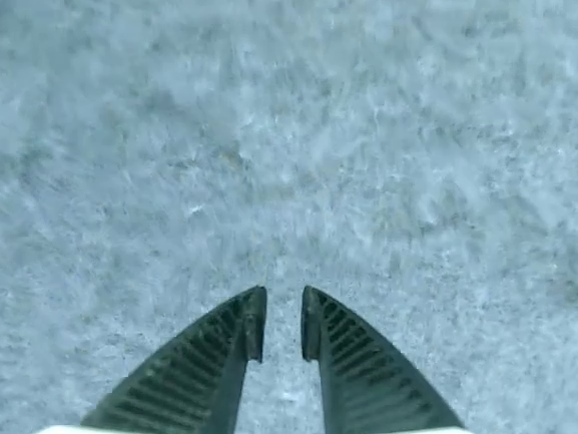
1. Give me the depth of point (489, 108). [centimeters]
17.0 centimeters
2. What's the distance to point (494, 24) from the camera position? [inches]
6.7 inches
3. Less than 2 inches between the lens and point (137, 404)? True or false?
False
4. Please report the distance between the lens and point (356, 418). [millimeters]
82 millimeters
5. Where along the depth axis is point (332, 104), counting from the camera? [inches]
6.8 inches
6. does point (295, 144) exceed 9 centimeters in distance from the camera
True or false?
True
